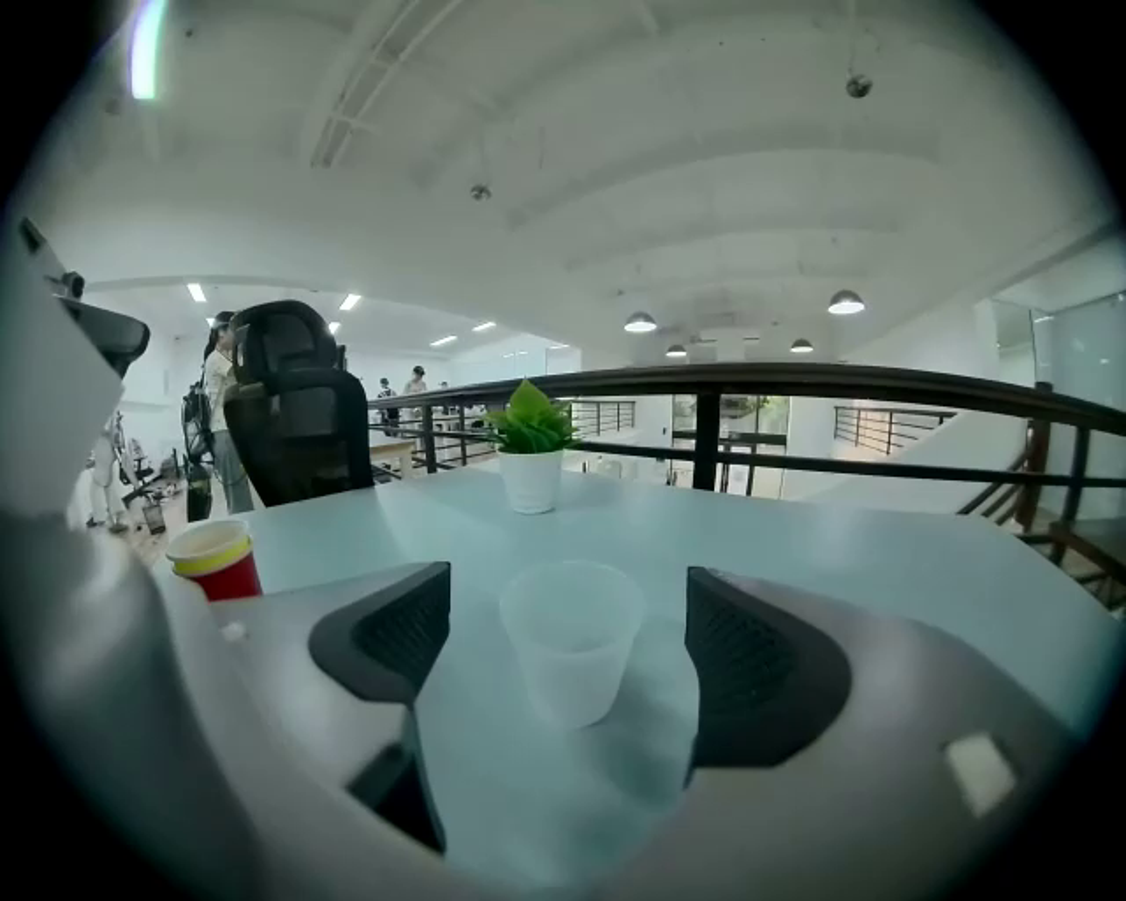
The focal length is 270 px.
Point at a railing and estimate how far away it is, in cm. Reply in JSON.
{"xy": [792, 380], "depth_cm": 50.3}
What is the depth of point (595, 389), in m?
0.806
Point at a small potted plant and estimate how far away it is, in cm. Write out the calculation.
Position in the image: (533, 437)
Opposite edges: (519, 385), (552, 508)
Apparent size = sqrt((552 - 519)^2 + (508 - 385)^2) = 127 px
Real size ≈ 19.4 cm
Depth = focal length * real size / apparent size = 270 * 19.4 / 127 = 41.2 cm
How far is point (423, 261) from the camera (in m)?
2.422
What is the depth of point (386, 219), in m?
1.940
